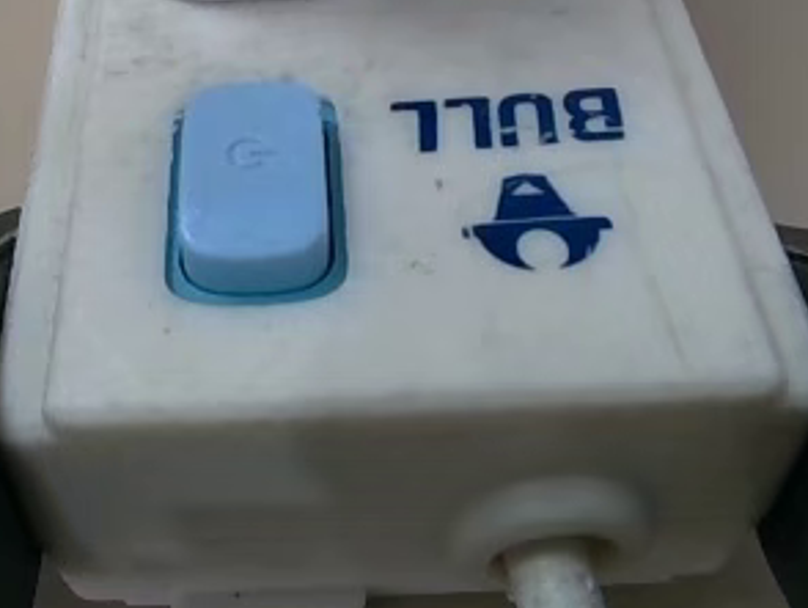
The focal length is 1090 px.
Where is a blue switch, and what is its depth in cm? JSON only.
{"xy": [251, 193], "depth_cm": 7.6}
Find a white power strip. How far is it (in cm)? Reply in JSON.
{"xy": [386, 169], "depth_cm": 8.0}
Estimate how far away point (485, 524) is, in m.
0.07
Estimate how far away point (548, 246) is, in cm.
7.5
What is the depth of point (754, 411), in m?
0.07
